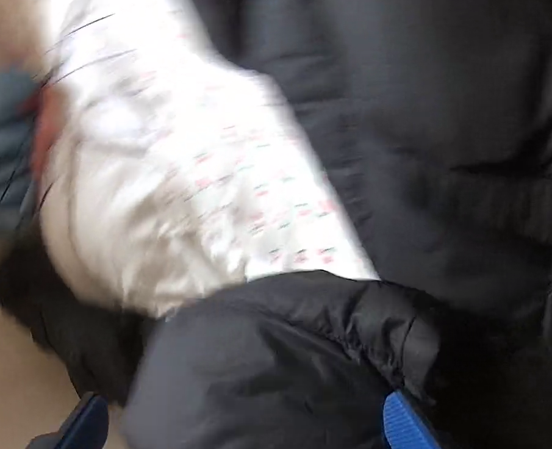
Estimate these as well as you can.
the surface at (310, 233) z distance from camera: 28.1 centimetres.
more distant of the surface at (279, 55) / the surface at (70, 143): The surface at (70, 143).
lens-to-surface at (252, 219) distance: 33.9 centimetres.
the surface at (279, 55)–the surface at (39, 294) distance: 72.9 centimetres.
the surface at (29, 52) depth estimate: 61.5 centimetres.
closest to lens, the surface at (283, 159) or the surface at (39, 294): The surface at (283, 159).
the surface at (310, 233) distance from the surface at (29, 52): 74.2 centimetres.
